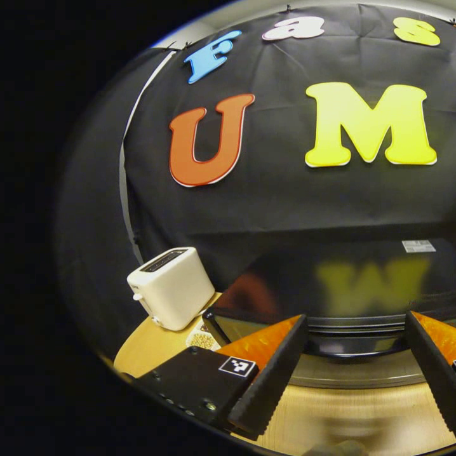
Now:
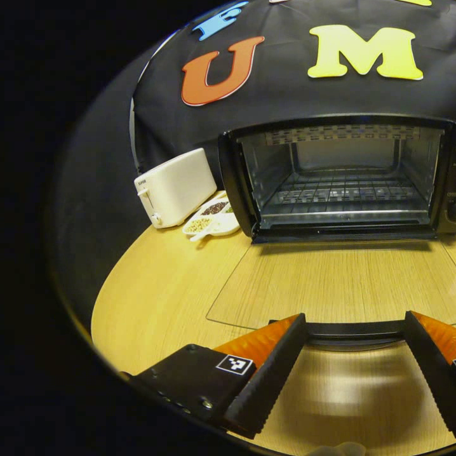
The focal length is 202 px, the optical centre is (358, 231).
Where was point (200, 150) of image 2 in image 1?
[193, 252]
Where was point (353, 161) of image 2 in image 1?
hidden
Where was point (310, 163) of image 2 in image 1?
hidden
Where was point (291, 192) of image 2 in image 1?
hidden
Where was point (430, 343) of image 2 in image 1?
on the gripper
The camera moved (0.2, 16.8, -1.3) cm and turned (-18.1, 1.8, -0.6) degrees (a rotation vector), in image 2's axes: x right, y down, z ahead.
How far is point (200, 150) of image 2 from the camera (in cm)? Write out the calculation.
Same point in image 1: (193, 252)
Lens distortion: too large to triangulate
Depth by eye: about 35.1 cm
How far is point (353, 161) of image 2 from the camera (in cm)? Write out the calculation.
Same point in image 1: hidden, so can't triangulate
Depth by eye: about 39.7 cm
